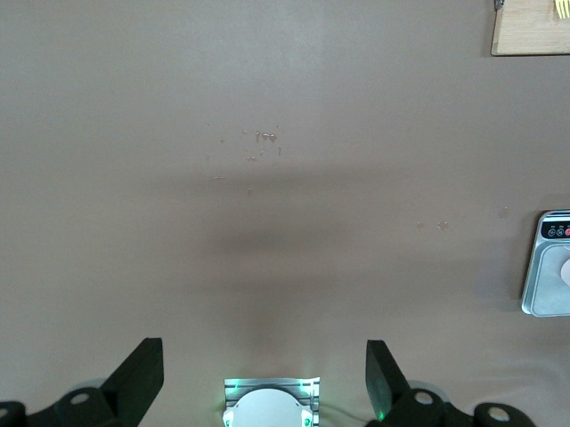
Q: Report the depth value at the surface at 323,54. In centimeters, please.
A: 50.6
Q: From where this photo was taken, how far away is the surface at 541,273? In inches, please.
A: 23.6
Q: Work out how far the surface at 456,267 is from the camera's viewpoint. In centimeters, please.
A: 62.7
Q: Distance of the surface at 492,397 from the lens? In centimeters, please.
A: 73.3
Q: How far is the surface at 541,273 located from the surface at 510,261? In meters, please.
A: 0.048
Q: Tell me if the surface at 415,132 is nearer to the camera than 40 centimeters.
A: No.
